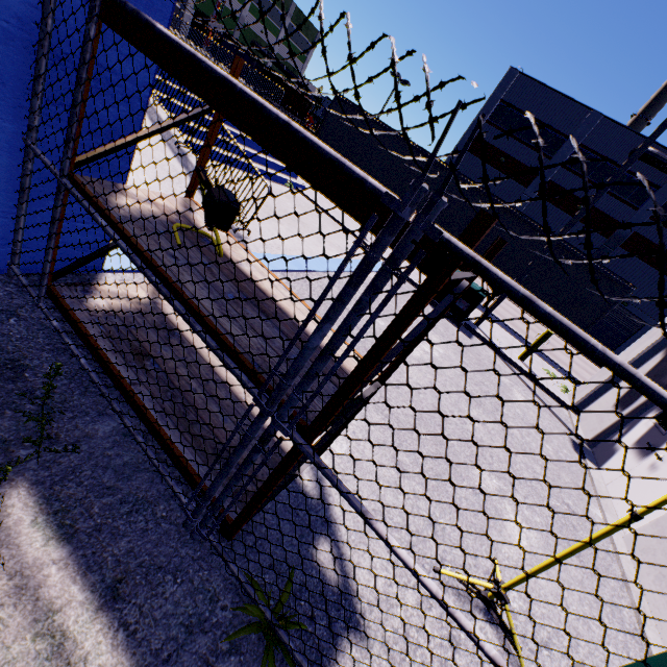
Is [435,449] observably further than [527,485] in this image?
No

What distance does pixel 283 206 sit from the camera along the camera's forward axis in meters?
9.39

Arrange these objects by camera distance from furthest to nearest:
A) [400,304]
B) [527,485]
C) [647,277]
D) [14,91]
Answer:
[647,277], [400,304], [527,485], [14,91]

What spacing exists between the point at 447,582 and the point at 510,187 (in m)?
36.1

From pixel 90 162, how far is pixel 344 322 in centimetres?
242

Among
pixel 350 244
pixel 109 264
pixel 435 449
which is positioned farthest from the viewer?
pixel 350 244

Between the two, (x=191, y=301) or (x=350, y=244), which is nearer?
(x=191, y=301)

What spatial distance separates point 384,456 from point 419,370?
2.58 meters

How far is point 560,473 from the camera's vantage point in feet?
18.7

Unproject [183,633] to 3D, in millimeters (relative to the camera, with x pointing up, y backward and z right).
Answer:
(-1490, -1658, -744)

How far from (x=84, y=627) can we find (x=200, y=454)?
0.97 metres

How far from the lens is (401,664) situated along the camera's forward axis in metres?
2.09

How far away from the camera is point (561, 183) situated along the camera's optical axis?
29.3 meters

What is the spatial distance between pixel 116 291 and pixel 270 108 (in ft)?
8.52

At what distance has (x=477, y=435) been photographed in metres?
5.12

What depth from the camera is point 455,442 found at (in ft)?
15.0

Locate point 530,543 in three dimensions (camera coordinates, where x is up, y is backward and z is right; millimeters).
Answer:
(-2366, -3758, 2225)

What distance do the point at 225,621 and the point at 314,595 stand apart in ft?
1.89

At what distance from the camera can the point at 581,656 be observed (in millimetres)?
2912

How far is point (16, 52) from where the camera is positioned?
6.43ft

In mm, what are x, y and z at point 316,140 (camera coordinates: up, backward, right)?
(704, -1215, -63)

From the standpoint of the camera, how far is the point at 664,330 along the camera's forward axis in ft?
2.64

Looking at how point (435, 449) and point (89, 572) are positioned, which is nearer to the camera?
point (89, 572)
